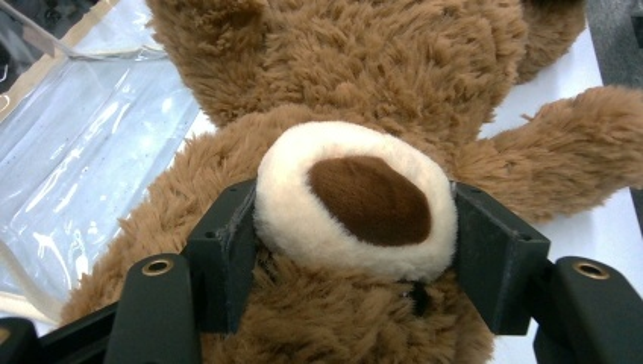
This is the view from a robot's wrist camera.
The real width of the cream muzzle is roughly 6 cm.
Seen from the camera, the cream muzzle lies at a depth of 9 cm.
